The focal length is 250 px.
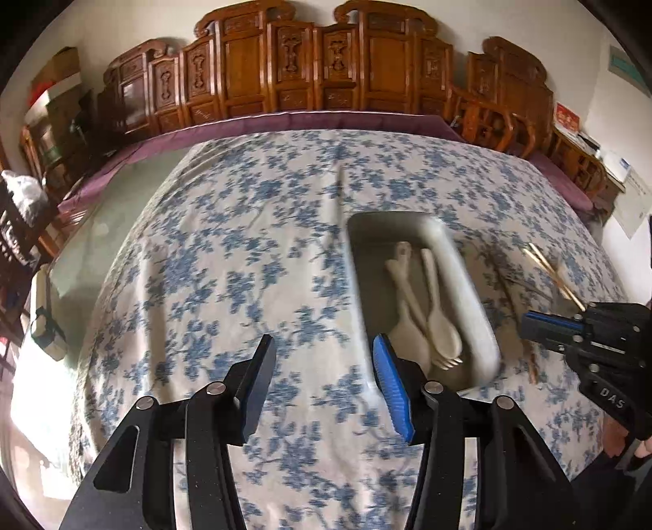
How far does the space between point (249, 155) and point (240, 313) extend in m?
0.39

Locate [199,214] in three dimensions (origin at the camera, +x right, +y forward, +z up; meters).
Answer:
(-0.209, 0.369, 0.104)

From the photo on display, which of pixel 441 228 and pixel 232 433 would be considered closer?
pixel 232 433

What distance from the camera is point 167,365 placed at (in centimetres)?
22.3

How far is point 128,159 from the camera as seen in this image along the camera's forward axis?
0.85m

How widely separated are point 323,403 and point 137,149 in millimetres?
1454

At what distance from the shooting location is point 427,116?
98.4cm

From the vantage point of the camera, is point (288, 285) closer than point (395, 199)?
Yes

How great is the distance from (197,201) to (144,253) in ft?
0.45

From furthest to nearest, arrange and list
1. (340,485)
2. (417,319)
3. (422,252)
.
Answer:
(422,252), (417,319), (340,485)

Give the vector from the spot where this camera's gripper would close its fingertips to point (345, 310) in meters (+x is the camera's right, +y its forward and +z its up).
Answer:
(0.021, 0.136, 0.000)

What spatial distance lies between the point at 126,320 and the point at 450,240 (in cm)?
41.8

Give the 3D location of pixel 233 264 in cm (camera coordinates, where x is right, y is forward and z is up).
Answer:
(-11.8, 30.5, 1.7)

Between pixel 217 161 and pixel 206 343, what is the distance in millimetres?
420

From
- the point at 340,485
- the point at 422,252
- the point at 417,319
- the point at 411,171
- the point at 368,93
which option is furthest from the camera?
the point at 368,93

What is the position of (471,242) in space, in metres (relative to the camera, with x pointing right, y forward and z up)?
(0.221, 0.331, 0.053)

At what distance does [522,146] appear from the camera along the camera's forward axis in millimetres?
647

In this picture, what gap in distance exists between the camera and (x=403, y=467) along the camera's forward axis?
0.555ft

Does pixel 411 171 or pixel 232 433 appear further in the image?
pixel 411 171

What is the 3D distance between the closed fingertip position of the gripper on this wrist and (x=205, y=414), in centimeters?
7.8

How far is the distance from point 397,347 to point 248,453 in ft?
0.56

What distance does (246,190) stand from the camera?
0.40 m

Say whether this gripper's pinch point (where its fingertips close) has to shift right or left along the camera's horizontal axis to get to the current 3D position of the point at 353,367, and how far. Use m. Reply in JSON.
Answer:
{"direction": "right", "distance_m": 0.028}

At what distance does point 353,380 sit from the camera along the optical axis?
222 millimetres

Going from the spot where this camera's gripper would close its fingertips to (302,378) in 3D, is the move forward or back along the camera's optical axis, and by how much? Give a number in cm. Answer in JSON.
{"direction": "forward", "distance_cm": 9.3}

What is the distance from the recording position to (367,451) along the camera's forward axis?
7.12 inches

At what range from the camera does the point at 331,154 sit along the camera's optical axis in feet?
1.56
